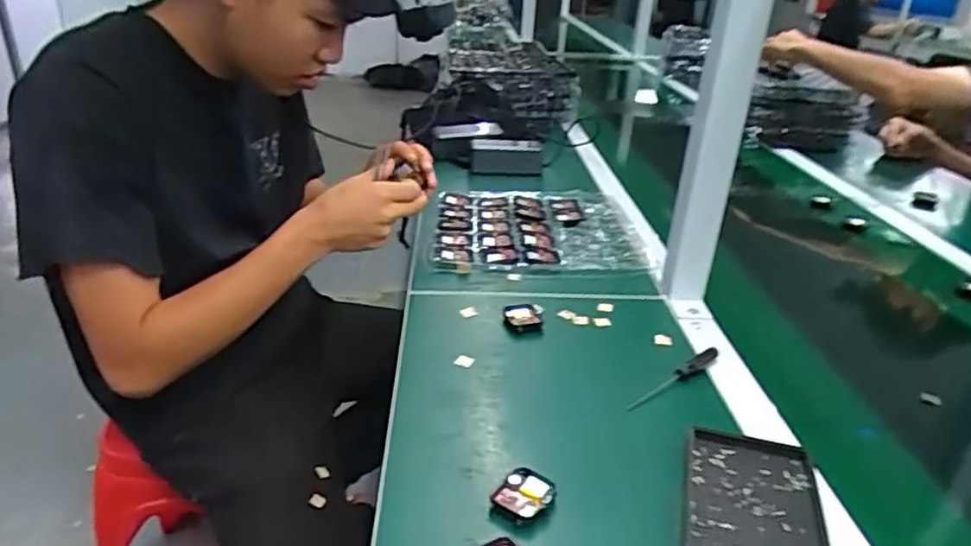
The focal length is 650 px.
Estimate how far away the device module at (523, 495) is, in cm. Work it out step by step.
Edges: (541, 474), (507, 517)
True span across the line of sight ~ 4.0 cm
Span in pixels = sqrt((541 - 507)**2 + (517 - 474)**2) = 55 px
Depth = focal length * true span / span in pixels = 650 * 4.0 / 55 = 47.3 cm
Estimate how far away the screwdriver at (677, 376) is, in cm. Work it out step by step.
Edges: (632, 410), (717, 349)
True span across the line of sight ~ 9.8 cm
Span in pixels = sqrt((717 - 632)**2 + (410 - 349)**2) = 105 px
Depth = focal length * true span / span in pixels = 650 * 9.8 / 105 = 60.7 cm
